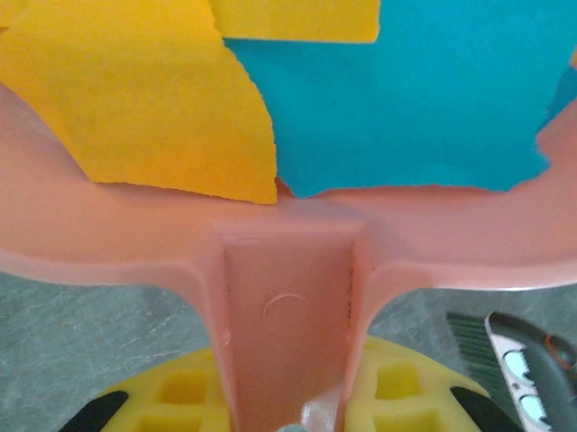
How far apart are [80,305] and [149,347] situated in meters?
0.077

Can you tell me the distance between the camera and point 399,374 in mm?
68

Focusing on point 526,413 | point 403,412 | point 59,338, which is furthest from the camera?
point 526,413

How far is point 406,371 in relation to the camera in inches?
2.67

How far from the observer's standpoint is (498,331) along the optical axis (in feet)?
1.173

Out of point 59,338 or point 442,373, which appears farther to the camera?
point 59,338

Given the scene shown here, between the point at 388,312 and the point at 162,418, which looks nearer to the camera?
the point at 162,418

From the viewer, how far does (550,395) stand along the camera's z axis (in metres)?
0.331

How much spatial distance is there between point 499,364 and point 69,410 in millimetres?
428

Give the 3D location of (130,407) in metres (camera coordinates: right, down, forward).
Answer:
(-0.026, 0.032, 0.059)

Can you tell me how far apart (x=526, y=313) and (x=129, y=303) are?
525 mm

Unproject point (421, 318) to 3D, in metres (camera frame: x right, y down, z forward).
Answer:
(0.174, 0.129, 0.448)

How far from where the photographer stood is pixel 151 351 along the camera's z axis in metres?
0.348

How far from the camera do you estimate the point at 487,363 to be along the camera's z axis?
39.3cm

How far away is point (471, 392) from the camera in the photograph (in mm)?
58

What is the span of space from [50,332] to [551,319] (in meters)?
0.639

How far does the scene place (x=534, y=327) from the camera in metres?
0.340

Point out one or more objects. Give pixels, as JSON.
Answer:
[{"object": "teal scrap", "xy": [406, 100]}, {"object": "large orange scrap", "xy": [154, 100]}, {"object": "dustpan handle", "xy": [288, 315]}]
